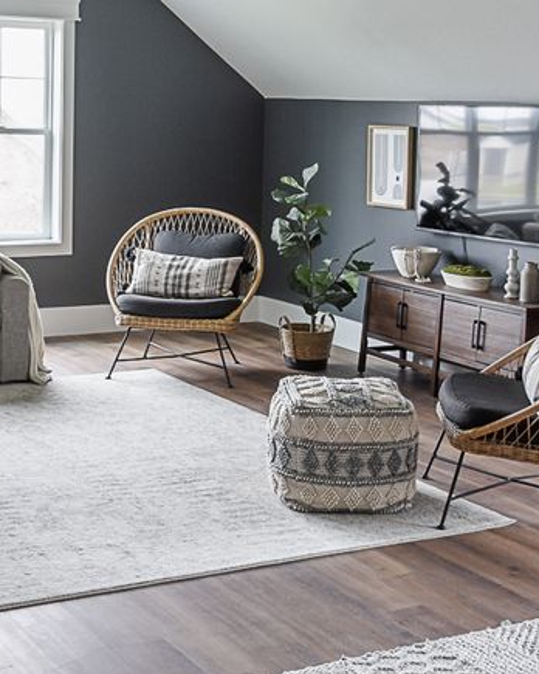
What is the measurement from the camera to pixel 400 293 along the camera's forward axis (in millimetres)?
7077

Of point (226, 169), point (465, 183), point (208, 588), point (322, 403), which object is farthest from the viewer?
point (226, 169)

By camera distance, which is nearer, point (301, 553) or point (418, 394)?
point (301, 553)

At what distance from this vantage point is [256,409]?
21.2 ft

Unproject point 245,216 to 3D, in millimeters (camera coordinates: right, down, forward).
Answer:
(-160, -803, 8899)

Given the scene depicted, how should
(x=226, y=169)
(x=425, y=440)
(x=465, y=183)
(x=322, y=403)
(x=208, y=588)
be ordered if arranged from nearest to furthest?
(x=208, y=588)
(x=322, y=403)
(x=425, y=440)
(x=465, y=183)
(x=226, y=169)

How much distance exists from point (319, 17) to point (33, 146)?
6.66 feet

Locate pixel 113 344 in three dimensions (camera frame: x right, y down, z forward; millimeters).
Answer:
(-933, 46, 8026)

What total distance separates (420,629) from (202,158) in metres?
5.25

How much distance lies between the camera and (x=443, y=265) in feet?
24.1

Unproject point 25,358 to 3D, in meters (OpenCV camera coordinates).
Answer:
(-1.24, 0.11, 6.77)

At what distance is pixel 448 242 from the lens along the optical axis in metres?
7.36

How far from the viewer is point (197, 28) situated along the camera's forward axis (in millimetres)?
8374

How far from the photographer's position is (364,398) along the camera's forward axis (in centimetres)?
489

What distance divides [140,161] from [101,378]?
1.96 metres

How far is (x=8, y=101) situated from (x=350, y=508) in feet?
13.9

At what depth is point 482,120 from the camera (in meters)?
6.97

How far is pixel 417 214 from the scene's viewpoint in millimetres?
7564

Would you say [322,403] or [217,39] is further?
[217,39]

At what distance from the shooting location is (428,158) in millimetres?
7371

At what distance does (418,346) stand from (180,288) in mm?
1286

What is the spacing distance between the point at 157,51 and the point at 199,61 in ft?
0.97

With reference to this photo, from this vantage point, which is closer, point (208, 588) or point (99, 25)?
point (208, 588)
